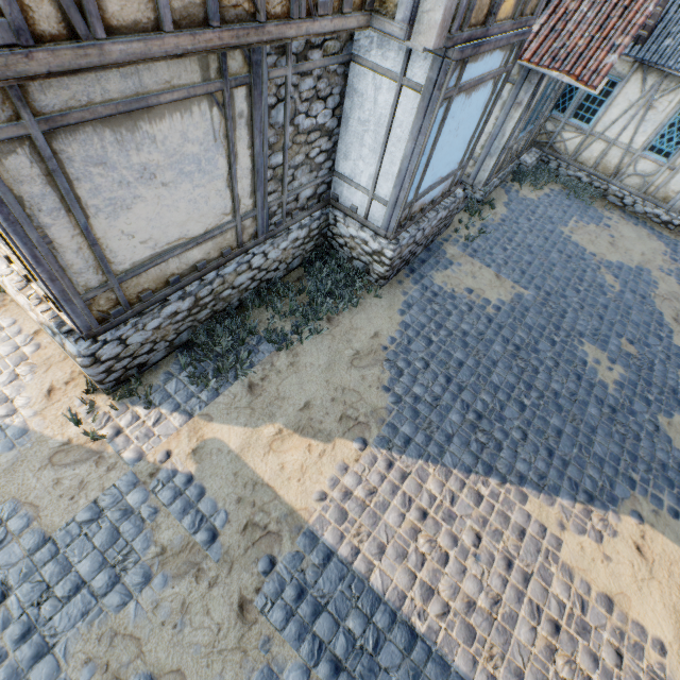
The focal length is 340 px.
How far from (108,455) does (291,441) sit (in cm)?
245

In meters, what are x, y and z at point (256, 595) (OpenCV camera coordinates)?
(-0.98, 3.01, 4.00)

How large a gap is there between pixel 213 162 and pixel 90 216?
1.59 metres

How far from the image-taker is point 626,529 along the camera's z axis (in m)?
5.17

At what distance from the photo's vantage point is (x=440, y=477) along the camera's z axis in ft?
16.9

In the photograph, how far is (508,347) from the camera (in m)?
6.93

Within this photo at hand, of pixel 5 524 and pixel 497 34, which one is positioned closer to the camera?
pixel 5 524

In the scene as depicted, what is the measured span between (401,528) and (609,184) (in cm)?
1321

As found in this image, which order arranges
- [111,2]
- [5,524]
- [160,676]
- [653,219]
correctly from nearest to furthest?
[111,2]
[160,676]
[5,524]
[653,219]

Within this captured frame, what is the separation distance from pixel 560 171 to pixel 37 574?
1623 centimetres

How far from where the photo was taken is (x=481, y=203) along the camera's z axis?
9930 millimetres

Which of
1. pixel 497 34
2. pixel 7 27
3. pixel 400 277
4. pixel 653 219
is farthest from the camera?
pixel 653 219

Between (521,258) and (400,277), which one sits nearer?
(400,277)

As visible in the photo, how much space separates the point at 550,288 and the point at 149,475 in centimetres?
908

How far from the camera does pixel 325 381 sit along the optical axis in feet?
19.0

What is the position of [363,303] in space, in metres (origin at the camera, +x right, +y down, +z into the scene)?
(0.49, -0.75, 6.98)

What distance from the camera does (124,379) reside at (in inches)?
201

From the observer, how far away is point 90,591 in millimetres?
3789

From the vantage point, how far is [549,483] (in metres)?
5.39

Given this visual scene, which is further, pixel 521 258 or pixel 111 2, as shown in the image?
pixel 521 258

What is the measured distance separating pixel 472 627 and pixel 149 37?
6.72 m

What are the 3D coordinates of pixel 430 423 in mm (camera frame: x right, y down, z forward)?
(1512, 1389, 5660)

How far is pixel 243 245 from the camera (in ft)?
18.8
